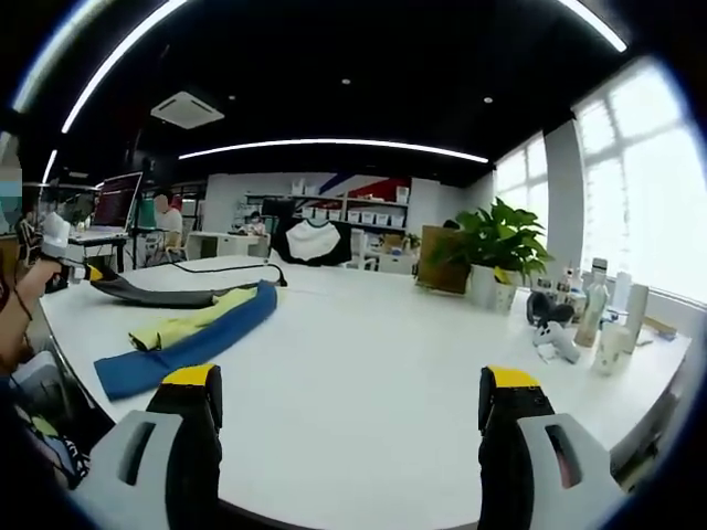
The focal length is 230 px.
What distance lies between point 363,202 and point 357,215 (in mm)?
359

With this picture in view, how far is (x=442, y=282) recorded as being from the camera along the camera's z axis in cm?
87.8

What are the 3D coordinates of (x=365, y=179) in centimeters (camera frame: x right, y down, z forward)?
(33.9, -203.8, 536.1)

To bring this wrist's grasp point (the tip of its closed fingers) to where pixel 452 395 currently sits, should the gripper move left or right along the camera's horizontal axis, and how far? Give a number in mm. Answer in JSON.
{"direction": "right", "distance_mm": 108}

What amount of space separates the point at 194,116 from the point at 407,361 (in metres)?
3.836

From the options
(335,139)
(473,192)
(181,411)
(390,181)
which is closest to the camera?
(181,411)

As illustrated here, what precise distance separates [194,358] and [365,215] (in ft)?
16.899

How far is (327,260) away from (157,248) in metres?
1.897

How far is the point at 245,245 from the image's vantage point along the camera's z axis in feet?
11.854

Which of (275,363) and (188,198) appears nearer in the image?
(275,363)

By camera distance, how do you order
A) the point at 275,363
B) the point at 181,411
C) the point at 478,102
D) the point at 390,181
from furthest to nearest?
the point at 390,181 → the point at 478,102 → the point at 275,363 → the point at 181,411

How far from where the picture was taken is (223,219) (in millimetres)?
5785

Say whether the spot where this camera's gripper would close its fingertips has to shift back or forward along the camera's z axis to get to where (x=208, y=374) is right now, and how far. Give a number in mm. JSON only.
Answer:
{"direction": "back", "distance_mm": 43}

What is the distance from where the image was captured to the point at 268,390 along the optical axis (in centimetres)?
21.1

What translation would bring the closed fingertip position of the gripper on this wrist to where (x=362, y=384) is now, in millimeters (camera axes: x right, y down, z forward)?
(3, 86, 120)

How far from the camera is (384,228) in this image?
512.9 centimetres

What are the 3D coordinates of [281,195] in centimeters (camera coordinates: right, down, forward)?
(-177.4, -172.8, 556.9)

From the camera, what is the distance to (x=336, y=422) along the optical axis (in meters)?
0.179

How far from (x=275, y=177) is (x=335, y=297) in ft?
19.350

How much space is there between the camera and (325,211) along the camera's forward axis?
5.416 metres

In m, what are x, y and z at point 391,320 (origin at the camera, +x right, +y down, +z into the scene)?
(0.086, 0.121, 0.482)

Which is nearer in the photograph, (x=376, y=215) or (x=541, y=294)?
(x=541, y=294)

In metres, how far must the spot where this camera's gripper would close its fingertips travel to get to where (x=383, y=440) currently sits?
0.104

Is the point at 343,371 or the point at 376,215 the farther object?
the point at 376,215

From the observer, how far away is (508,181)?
3046 millimetres

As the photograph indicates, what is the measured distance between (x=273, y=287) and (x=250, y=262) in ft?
2.063

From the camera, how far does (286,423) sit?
0.167 m
